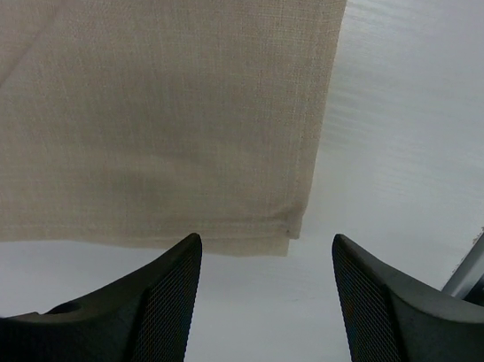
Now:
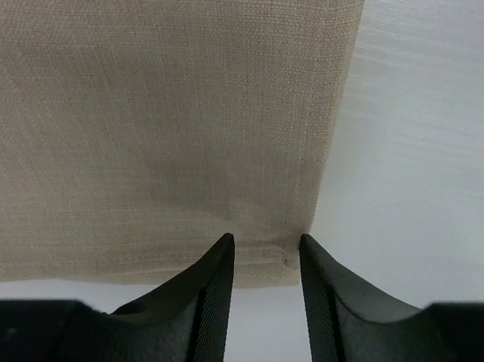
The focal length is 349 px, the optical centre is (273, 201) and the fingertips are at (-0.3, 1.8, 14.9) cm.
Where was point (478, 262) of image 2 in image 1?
[437, 241]
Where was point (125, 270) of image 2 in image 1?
[149, 236]
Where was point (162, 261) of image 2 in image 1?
[181, 230]
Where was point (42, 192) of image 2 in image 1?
[88, 164]
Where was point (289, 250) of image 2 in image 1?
[291, 222]
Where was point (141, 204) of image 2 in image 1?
[167, 178]
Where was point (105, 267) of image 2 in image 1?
[133, 232]
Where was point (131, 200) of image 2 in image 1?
[159, 175]
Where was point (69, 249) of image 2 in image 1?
[104, 214]
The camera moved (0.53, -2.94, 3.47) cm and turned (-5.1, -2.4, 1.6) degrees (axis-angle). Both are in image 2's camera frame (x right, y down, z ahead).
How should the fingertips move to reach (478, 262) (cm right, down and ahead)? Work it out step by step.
Same point in image 1: (437, 241)
Lens distortion: small
Without the rotation = (437, 241) rotated by (5.1, 2.4, -1.6) degrees = (455, 205)
Parallax in y = 205 - 262 = -57 px
Pixels from centre = 205 - 201 = 4 px
Depth = (focal length · move down - pixels from centre · move ahead) / parallax = (349 · (-2.94) - 4 · 3.47) / (-57) = (-1026.06 - 13.88) / (-57) = -1039.94 / (-57) = 18.2 cm
Right of the camera = (x - centre x) · depth / focal length = (478 - 273) · 18.2 / 349 = 10.7 cm
Down from the camera = (y - centre y) · depth / focal length = (262 - 201) · 18.2 / 349 = 3.2 cm
From the fingertips = (right, down, depth) - fingertips = (10.7, 3.2, 18.2) - (-0.3, 1.8, 14.9) = (11.0, 1.4, 3.3) cm
Between the fingers? no
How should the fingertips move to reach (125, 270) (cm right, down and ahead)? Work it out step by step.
Same point in image 1: (149, 236)
Lens distortion: small
Without the rotation = (149, 236) rotated by (5.1, 2.4, -1.6) degrees = (166, 208)
Parallax in y = 208 - 270 = -62 px
Pixels from centre = 208 - 201 = 7 px
Depth = (focal length · move down - pixels from centre · move ahead) / parallax = (349 · (-2.94) - 7 · 3.47) / (-62) = (-1026.06 - 24.29) / (-62) = -1050.35 / (-62) = 16.9 cm
Right of the camera = (x - centre x) · depth / focal length = (125 - 273) · 16.9 / 349 = -7.2 cm
Down from the camera = (y - centre y) · depth / focal length = (270 - 201) · 16.9 / 349 = 3.3 cm
From the fingertips = (right, down, depth) - fingertips = (-7.2, 3.3, 16.9) - (-0.3, 1.8, 14.9) = (-6.9, 1.5, 2.0) cm
Between the fingers? no
